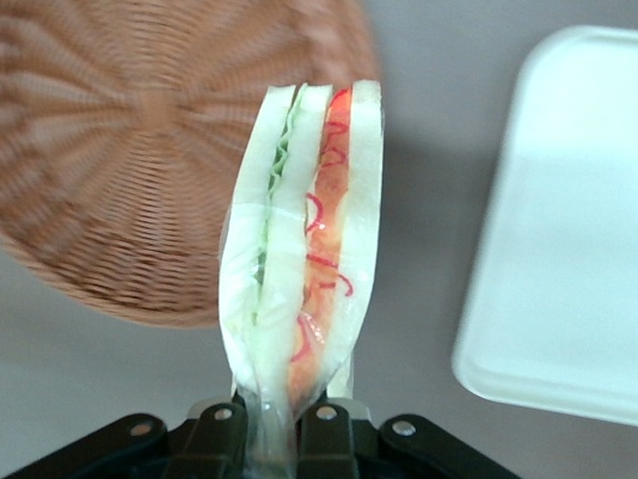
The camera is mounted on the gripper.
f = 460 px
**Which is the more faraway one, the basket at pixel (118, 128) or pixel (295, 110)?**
basket at pixel (118, 128)

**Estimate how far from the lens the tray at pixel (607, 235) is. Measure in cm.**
30.8

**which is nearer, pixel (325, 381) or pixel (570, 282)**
pixel (325, 381)

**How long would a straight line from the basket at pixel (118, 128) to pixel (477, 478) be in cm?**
31.4

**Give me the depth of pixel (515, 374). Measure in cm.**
35.8

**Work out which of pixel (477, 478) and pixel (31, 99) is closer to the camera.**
pixel (477, 478)

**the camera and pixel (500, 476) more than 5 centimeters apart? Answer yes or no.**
Yes

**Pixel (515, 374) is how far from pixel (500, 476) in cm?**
29.5

